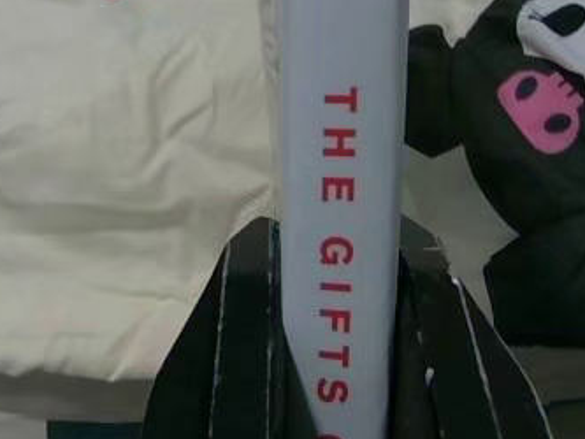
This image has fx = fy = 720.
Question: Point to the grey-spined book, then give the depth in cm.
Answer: (331, 93), 7.0 centimeters

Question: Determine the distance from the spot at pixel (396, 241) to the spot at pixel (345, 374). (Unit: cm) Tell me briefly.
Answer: Around 1.5 centimeters, point to point.

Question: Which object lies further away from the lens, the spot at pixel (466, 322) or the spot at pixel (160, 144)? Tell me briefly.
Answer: Farther: the spot at pixel (160, 144)

